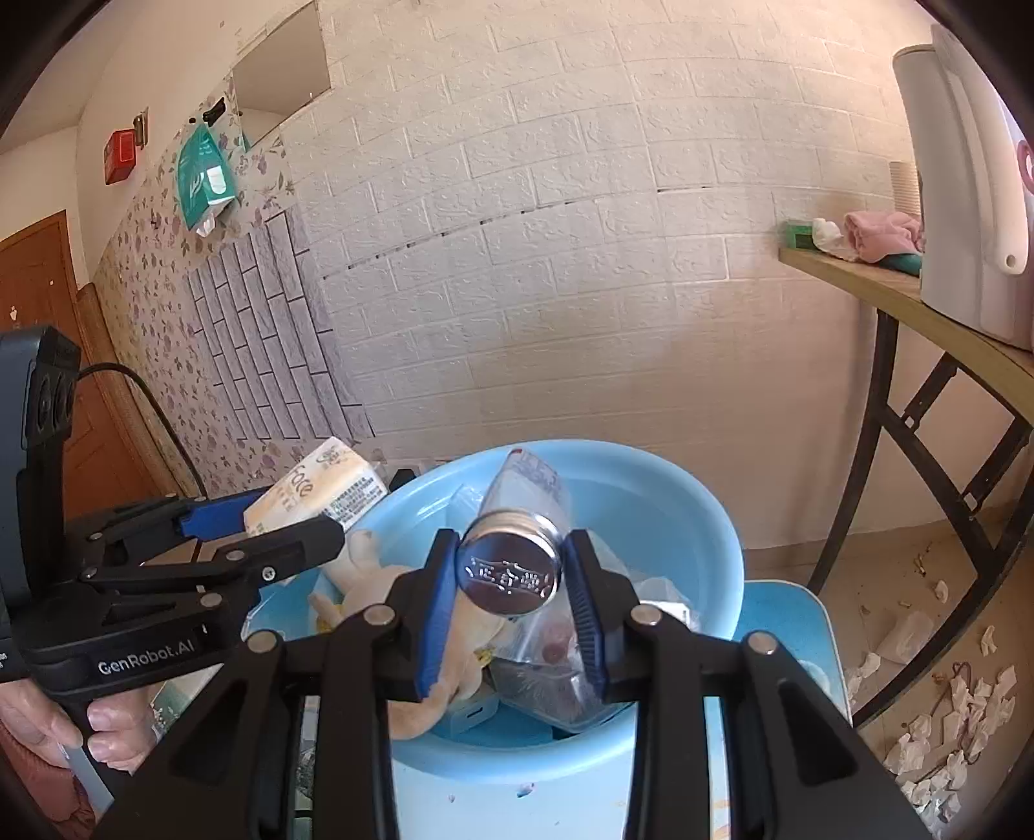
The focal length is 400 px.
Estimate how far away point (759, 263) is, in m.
0.50
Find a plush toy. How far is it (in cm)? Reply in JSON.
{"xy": [357, 558], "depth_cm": 23.2}
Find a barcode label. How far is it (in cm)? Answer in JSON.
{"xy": [368, 491], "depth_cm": 15.2}
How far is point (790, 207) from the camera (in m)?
0.43
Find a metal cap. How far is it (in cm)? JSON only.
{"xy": [508, 558], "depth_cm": 10.3}
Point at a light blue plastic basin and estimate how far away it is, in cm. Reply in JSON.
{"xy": [651, 512], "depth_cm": 25.8}
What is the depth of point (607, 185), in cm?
51.6
